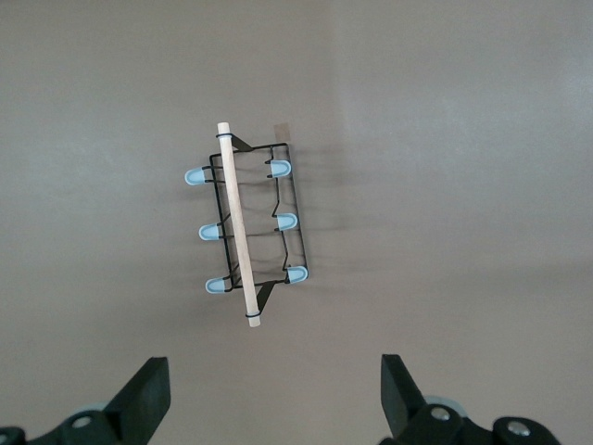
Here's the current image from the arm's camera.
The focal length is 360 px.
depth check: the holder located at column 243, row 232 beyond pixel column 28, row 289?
No
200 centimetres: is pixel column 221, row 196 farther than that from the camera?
No
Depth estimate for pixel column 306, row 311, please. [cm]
61.9 centimetres
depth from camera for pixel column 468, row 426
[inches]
4.1 inches
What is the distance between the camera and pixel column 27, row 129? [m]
0.606 metres
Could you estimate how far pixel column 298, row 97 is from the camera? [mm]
584 millimetres
